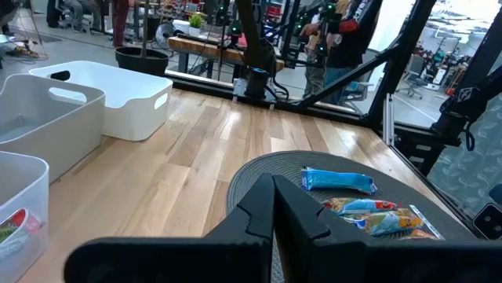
Operator: How far laterally do the gripper fingers have to travel to be aligned with the red-wrapped bar at column 19, row 224?
A. 19cm to the right
B. 19cm to the left
Robot: B. 19cm to the left
Operator: In gripper-forward terms, how far away is the red-wrapped bar at column 19, row 224 from the tips?
A. 14cm
B. 3cm
C. 6cm
D. 30cm
Robot: C. 6cm
